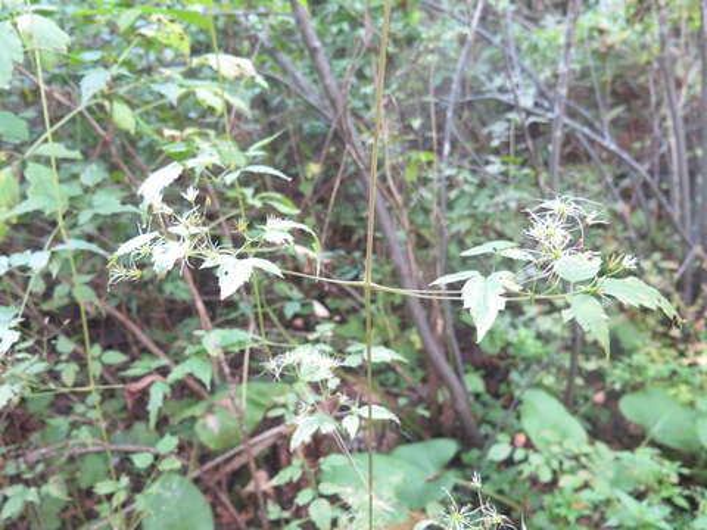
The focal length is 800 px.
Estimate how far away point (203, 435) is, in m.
1.097
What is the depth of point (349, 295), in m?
1.473
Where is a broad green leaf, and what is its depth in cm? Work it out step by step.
Location: (395, 476)
Opposite edges: (321, 482), (451, 471)
Span in the image = √((451 - 321)² + (482 - 471)²) = 130 px
Actual span ≈ 18.7 cm
Depth = focal length · actual span / span in the image = 800 · 18.7 / 130 = 115.1 cm
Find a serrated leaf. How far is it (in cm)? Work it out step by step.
Location: (637, 295)
Opposite edges: (601, 281), (676, 311)
Span in the image = √((676 - 601)² + (311 - 281)²) = 81 px
Actual span ≈ 6.7 cm
Depth = focal length · actual span / span in the image = 800 · 6.7 / 81 = 66.2 cm
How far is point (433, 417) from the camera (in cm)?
132.3
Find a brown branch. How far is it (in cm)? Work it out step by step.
Location: (152, 346)
Opposite edges: (102, 304), (208, 396)
Span in the image = √((208 - 102)² + (396 - 304)²) = 140 px
Actual span ≈ 20.6 cm
Depth = focal length · actual span / span in the image = 800 · 20.6 / 140 = 117.7 cm
